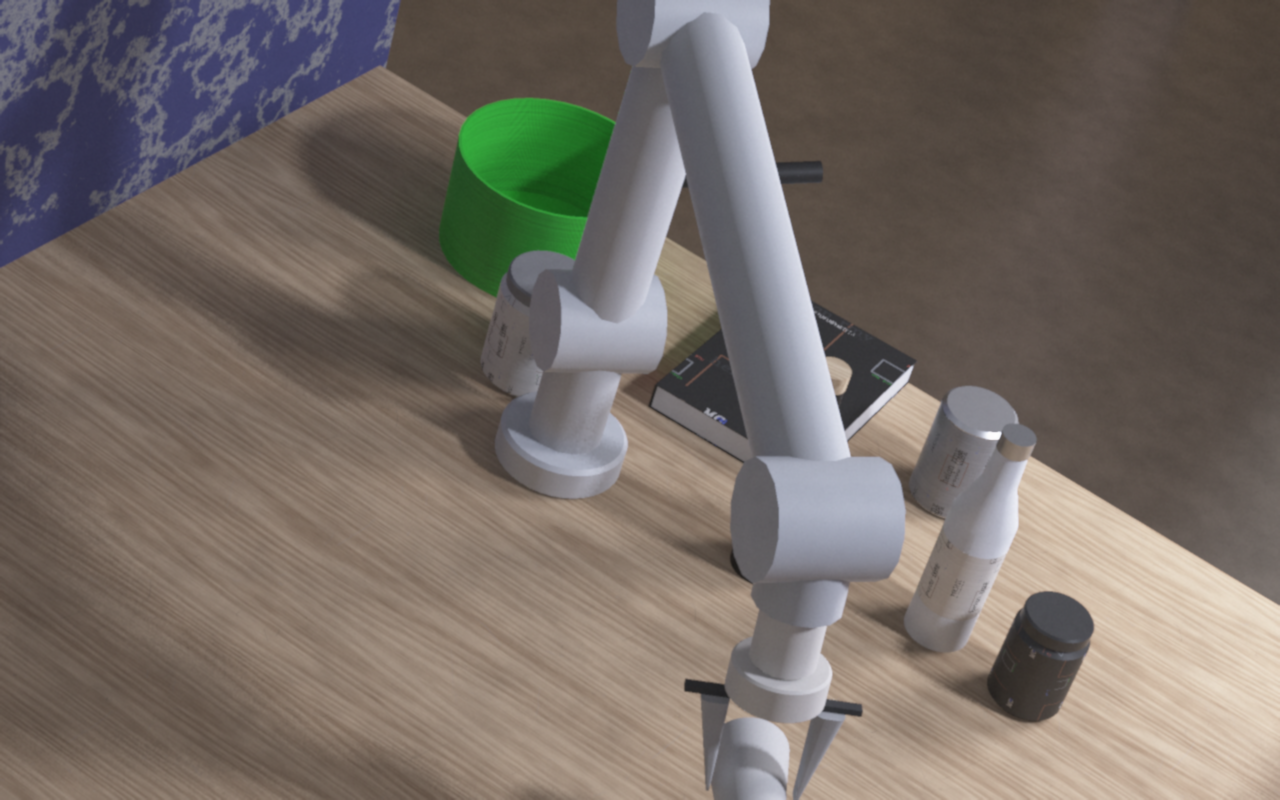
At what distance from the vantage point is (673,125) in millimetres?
2239

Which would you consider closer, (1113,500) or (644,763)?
(644,763)

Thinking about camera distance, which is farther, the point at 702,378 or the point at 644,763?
the point at 702,378

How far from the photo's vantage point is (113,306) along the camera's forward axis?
2522 millimetres

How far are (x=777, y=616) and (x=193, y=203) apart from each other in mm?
951

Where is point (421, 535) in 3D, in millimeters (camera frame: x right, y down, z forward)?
(-190, 118, 2385)

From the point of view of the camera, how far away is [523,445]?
2456 mm

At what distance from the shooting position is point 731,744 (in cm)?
209.0

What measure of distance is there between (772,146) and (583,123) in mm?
1505

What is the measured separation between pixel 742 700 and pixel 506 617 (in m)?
0.379

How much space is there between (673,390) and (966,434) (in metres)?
0.279

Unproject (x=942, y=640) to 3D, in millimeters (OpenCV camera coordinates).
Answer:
(267, 212, 2423)

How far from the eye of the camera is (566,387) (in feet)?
7.937

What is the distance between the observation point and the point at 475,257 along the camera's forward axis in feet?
8.738

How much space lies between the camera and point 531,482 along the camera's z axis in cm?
245.8

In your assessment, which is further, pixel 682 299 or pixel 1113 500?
pixel 1113 500

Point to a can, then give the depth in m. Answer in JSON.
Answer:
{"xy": [958, 446], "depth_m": 2.524}

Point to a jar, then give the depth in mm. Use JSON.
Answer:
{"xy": [1041, 656], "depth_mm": 2338}

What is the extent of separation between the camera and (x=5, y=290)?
2503 mm
